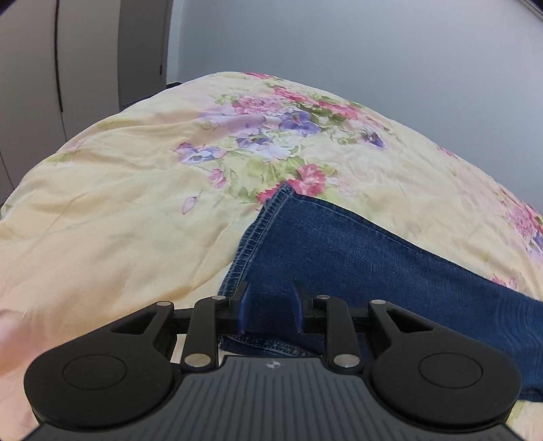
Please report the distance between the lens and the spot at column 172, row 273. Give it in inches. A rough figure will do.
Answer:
The camera is 8 inches from the spot at column 172, row 273.
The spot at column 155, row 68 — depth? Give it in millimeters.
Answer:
2008 millimeters.
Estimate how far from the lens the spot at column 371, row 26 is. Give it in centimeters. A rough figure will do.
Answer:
Its depth is about 127 centimeters.
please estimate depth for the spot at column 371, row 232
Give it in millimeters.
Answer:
Its depth is about 275 millimeters.
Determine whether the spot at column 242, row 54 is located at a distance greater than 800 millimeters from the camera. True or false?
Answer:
True.
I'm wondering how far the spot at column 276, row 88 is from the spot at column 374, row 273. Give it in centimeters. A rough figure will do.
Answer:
Close to 59 centimeters.
